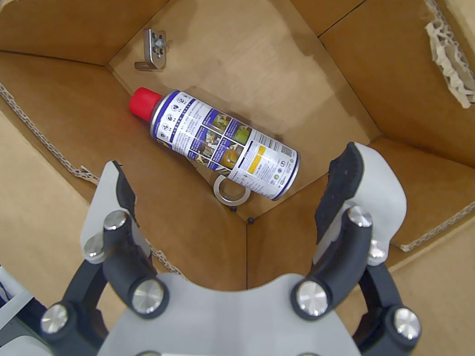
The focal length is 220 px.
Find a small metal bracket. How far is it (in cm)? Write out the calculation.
Pixel: (154, 49)
Endpoints: (149, 70), (152, 29)
Apparent size = √((152 − 149)² + (70 − 29)²) = 41 px
True size ≈ 4.4 cm
Depth = focal length × true size / apparent size = 220 × 4.4 / 41 = 23.6 cm
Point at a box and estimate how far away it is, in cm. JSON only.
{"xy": [364, 53], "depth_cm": 18.7}
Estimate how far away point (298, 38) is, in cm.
24.6
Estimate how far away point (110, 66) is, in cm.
26.2
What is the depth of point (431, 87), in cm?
14.0
